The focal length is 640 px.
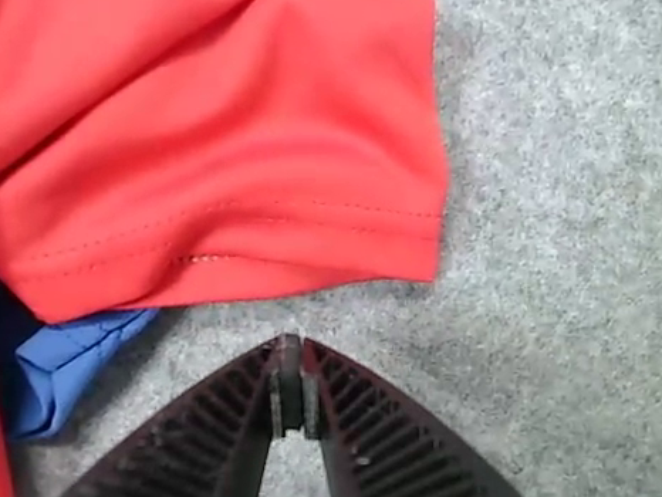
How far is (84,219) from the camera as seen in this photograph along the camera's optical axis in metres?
0.146

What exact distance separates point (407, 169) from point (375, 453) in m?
0.081

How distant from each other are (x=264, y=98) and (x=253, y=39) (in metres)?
0.014

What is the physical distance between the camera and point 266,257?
15.8cm

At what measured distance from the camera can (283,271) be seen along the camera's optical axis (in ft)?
0.526

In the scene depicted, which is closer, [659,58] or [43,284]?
[43,284]

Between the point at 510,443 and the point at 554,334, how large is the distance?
30 mm

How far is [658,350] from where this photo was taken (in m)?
0.171

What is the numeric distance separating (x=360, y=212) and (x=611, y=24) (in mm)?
92

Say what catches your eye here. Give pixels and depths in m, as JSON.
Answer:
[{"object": "blue shirt", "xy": [60, 355], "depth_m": 0.149}, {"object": "red shirt", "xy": [168, 119], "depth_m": 0.146}]

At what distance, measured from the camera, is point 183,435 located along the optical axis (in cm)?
9.8

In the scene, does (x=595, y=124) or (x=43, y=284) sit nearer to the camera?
(x=43, y=284)

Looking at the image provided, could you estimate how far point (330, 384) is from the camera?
11.5 centimetres

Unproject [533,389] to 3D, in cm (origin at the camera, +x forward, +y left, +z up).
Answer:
(16.9, -5.2, -3.7)

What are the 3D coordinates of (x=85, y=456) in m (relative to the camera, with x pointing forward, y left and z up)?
(0.166, 0.063, -0.053)

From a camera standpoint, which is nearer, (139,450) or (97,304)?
(139,450)

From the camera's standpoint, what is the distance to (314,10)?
14.9 cm

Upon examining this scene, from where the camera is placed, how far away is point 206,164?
152 millimetres
